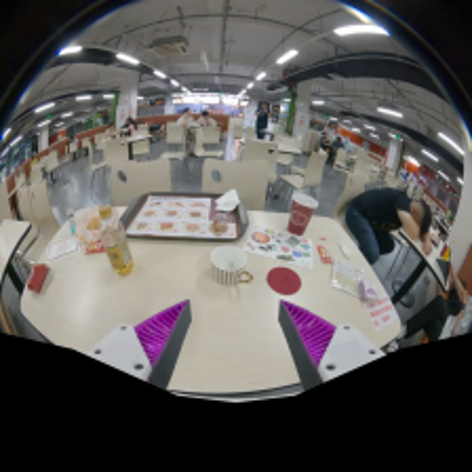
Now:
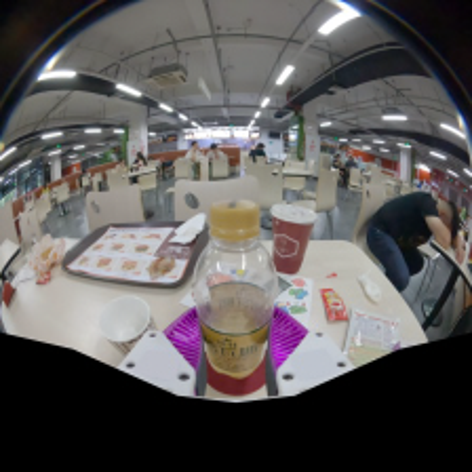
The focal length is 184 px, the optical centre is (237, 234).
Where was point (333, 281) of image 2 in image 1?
[323, 242]
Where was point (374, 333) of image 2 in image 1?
[347, 273]
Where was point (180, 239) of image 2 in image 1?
[223, 208]
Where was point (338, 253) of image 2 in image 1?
[325, 226]
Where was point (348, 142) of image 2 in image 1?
[338, 121]
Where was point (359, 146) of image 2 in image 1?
[348, 127]
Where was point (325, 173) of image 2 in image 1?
[315, 156]
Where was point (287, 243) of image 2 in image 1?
[300, 217]
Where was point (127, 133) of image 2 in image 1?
[117, 98]
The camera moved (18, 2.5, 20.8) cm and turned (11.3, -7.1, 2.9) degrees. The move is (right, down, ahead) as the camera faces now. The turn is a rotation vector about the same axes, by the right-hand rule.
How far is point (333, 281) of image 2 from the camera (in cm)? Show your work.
Match in image 1: (323, 242)
Lens distortion: too large to triangulate
Depth by eye ~ 33.2 cm
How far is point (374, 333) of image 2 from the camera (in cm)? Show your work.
Match in image 1: (347, 273)
Lens distortion: too large to triangulate
Depth by eye ~ 19.6 cm
